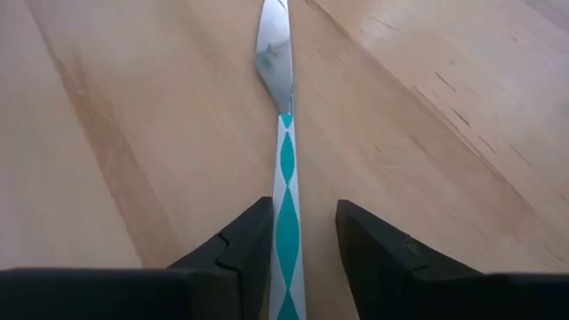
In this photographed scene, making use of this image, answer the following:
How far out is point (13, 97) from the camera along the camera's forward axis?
0.093 m

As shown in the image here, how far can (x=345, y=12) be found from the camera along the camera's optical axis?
119 millimetres

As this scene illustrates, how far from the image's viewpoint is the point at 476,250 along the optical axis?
8.7 cm

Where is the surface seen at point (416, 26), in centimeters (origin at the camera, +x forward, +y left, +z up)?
(12.0, -5.6, 5.7)

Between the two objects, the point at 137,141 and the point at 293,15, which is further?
the point at 293,15

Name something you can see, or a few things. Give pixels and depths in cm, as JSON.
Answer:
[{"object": "knife", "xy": [286, 169], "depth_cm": 9.2}]

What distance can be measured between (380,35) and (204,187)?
0.092 m

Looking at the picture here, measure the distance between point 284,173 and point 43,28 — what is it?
4.06 inches

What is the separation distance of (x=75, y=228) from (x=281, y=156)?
63 mm

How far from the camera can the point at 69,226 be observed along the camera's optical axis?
0.080m

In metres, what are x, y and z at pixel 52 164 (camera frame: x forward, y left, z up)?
(0.086, 0.070, -0.001)

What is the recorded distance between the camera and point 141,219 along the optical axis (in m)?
0.083

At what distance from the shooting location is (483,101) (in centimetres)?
10.8

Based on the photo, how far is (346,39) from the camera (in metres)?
0.114

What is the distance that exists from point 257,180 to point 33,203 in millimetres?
64

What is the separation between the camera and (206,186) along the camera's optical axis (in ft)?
0.288

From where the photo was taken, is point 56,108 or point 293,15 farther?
point 293,15
